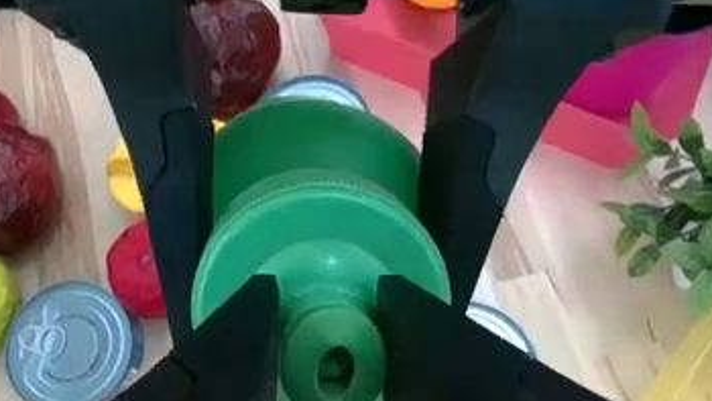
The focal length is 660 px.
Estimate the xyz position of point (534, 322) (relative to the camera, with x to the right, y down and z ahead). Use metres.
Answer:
(0.115, 0.080, 0.455)

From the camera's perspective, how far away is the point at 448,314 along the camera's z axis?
0.090 meters

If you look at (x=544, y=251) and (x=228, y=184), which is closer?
(x=228, y=184)

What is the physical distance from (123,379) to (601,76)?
0.368 m

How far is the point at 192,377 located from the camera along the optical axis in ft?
0.222

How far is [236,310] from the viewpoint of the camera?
0.088 meters

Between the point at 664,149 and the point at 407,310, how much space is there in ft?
1.186

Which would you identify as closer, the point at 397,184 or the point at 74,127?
the point at 397,184

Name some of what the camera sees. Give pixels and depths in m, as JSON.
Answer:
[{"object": "cap", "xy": [330, 308], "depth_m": 0.099}]

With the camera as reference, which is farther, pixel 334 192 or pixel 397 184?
pixel 397 184

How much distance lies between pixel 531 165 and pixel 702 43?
0.419ft

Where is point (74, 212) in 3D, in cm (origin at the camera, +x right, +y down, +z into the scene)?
(-21.2, 0.9, 47.4)

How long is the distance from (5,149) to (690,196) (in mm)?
421

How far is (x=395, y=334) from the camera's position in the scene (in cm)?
9.4

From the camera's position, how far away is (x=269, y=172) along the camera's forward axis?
0.457 ft

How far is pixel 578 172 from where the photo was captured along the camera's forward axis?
0.492 metres

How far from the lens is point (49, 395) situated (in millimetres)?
402

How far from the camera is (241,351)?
0.247ft
